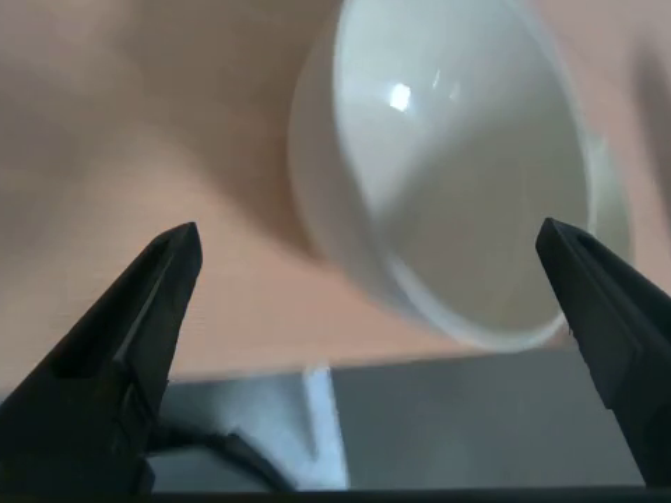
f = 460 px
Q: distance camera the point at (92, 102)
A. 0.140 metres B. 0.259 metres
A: A
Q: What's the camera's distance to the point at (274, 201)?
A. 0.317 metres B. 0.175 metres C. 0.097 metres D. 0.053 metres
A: B
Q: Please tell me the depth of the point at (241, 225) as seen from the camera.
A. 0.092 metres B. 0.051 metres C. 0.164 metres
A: C
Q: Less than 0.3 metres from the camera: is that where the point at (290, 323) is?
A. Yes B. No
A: A
